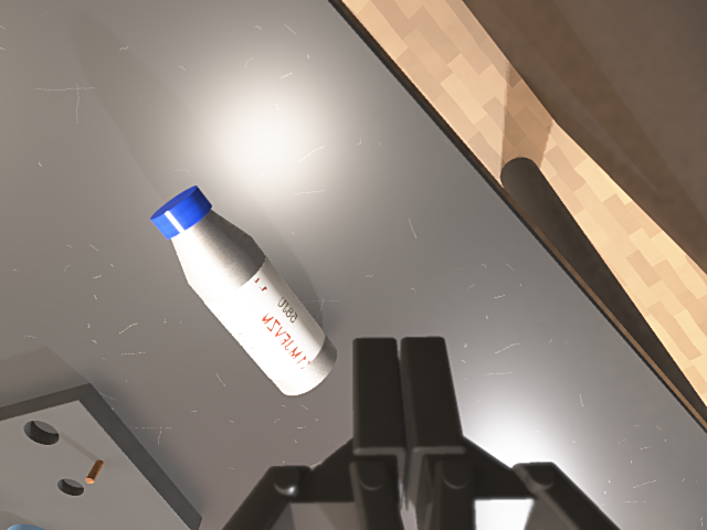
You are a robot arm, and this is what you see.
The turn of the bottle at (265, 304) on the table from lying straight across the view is 59°.
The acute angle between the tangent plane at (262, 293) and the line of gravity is 41°.
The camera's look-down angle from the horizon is 59°.
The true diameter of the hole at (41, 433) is 1 inch.
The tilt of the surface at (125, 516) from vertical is 90°.
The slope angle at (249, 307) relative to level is 20°.
